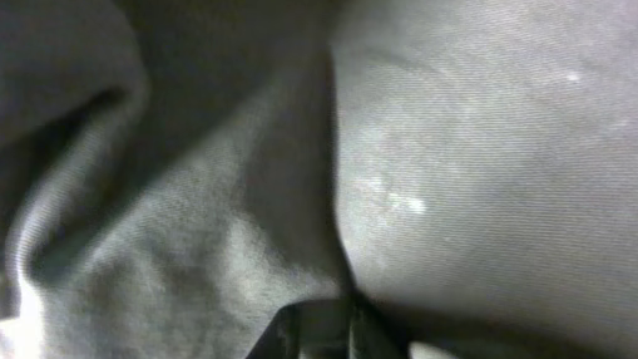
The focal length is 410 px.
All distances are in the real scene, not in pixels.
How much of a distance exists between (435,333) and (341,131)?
0.168 feet

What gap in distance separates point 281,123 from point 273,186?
0.015 m

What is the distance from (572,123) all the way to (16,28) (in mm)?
122

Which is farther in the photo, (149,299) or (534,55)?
(149,299)

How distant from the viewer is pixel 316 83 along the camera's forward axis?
0.099 m

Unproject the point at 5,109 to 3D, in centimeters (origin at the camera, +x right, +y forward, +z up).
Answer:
(-7.3, 9.5, 1.6)

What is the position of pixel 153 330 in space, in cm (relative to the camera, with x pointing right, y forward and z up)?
(-4.4, 10.6, -4.0)

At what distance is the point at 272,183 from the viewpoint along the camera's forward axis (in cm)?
10.1

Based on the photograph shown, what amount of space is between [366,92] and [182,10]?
53mm

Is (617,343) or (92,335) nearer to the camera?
(617,343)

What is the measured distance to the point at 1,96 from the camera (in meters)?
0.094

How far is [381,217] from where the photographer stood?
0.094m

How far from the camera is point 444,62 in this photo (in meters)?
0.090

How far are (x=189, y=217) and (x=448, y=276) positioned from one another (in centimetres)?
6.4

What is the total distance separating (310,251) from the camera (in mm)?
98

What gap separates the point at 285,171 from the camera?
0.330 feet

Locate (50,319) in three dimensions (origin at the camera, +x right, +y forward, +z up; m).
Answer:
(-0.070, 0.105, -0.037)

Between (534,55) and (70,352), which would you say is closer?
(534,55)

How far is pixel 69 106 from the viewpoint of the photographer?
0.336 ft

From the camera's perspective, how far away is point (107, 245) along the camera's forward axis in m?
0.106

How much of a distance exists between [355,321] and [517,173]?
1.81 inches
